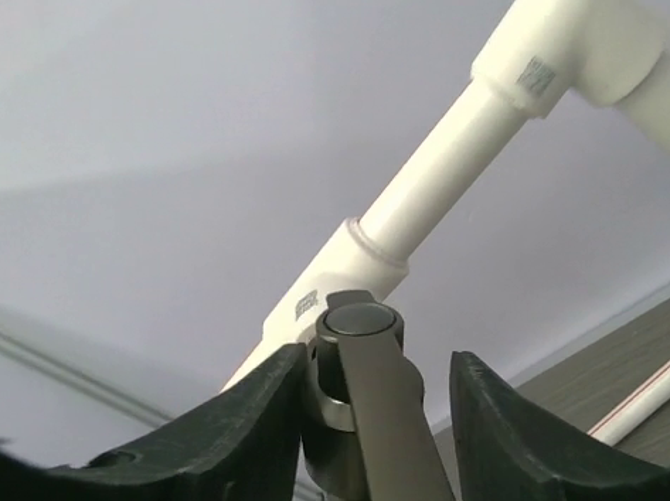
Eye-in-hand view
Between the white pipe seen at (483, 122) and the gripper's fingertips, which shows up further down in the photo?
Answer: The gripper's fingertips are further down in the photo.
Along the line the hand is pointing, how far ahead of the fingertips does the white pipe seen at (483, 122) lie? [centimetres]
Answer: 10.5 cm forward.
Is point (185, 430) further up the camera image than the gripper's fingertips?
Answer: No.
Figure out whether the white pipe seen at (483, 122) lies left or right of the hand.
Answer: Right, I think.
